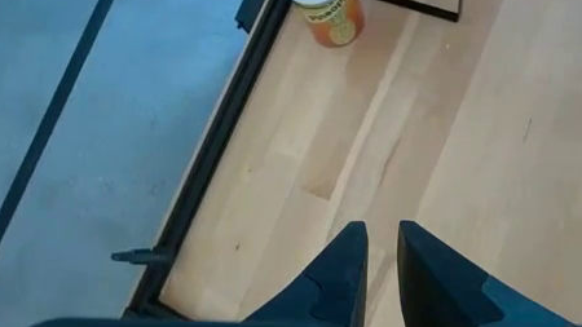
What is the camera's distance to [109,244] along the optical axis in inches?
61.22

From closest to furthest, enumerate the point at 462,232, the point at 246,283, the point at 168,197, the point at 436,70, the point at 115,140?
1. the point at 462,232
2. the point at 436,70
3. the point at 246,283
4. the point at 168,197
5. the point at 115,140

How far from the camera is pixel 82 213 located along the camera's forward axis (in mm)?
1617

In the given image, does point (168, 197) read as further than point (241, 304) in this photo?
Yes

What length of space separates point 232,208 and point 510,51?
1.195 feet

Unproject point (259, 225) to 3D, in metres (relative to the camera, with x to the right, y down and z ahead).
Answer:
(-0.035, 0.072, 0.494)

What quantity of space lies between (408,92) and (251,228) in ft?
0.784

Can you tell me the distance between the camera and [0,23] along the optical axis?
192.8cm

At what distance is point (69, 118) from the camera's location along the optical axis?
1718mm

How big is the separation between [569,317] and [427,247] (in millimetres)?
398

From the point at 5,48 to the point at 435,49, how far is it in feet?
6.547

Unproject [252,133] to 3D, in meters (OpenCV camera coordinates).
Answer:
(-0.044, -0.036, 0.518)

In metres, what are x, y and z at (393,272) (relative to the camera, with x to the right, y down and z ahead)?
(0.110, 0.116, 0.436)

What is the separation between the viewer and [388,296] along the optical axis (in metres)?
0.433

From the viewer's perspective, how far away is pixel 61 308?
1573 millimetres

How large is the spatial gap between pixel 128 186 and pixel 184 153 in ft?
0.798

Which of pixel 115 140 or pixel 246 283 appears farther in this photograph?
pixel 115 140

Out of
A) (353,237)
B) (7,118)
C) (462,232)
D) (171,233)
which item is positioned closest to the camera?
(353,237)

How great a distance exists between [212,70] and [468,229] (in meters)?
1.286

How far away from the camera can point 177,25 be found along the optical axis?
1.633 metres

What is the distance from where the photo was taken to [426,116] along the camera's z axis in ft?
1.485

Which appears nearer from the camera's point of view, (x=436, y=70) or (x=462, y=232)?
(x=462, y=232)

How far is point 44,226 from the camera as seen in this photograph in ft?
5.452
